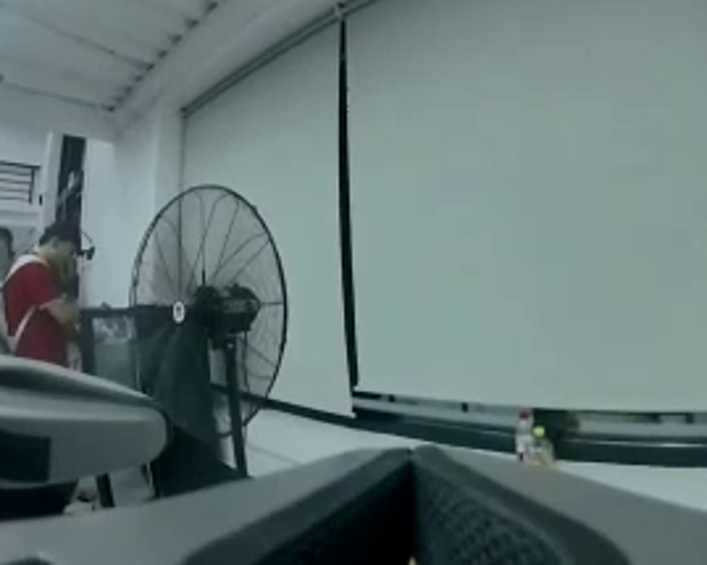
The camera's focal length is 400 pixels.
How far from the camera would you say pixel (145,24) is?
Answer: roughly 239.5 centimeters
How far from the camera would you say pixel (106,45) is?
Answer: roughly 256.9 centimeters
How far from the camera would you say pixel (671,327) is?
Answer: roughly 103.4 centimeters
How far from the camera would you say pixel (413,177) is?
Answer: roughly 164.0 centimeters
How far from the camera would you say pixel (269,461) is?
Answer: roughly 200.3 centimeters
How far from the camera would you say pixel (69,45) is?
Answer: roughly 247.2 centimeters
